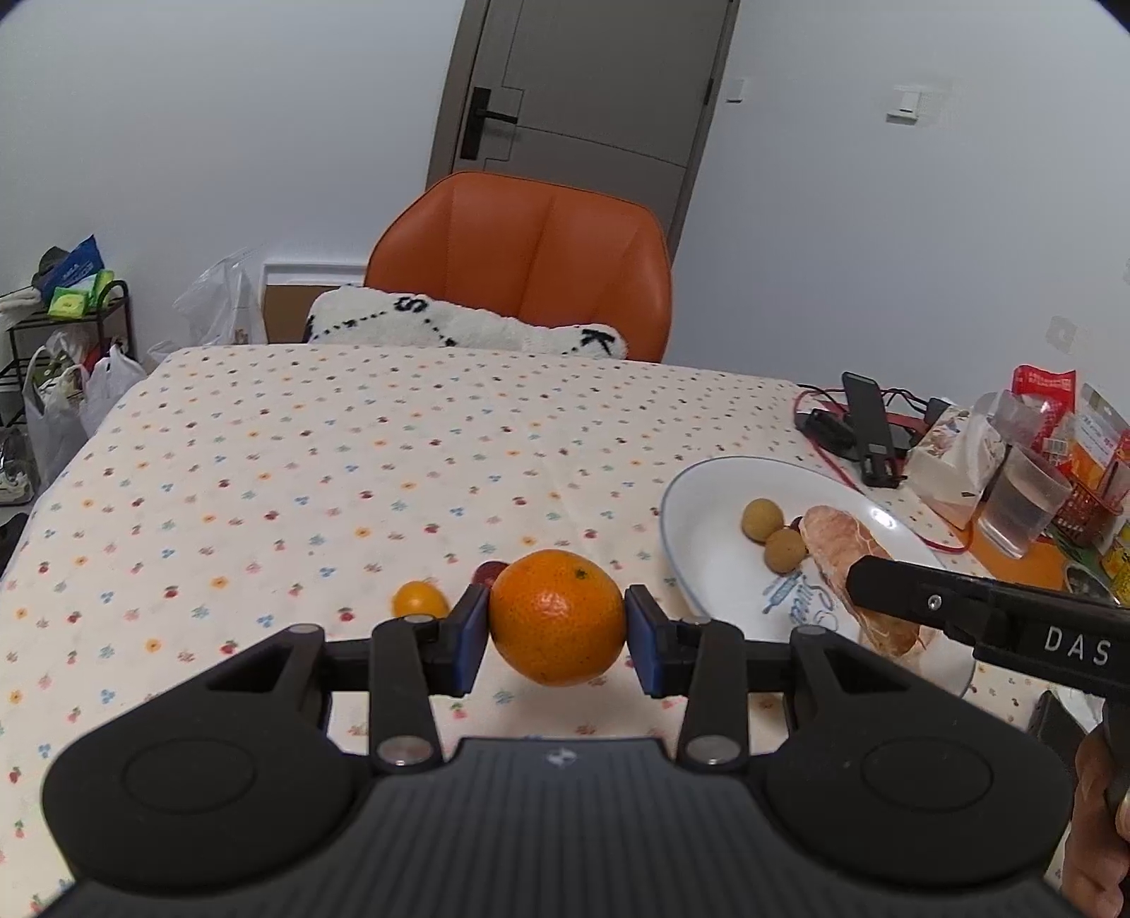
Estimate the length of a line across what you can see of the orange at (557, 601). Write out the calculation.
Physical span ≈ 3.8 cm
Edges: (557, 549), (557, 686)
Apparent span = 686 - 549 = 137 px
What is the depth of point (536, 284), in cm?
80.6
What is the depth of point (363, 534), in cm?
25.9
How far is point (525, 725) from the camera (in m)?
0.190
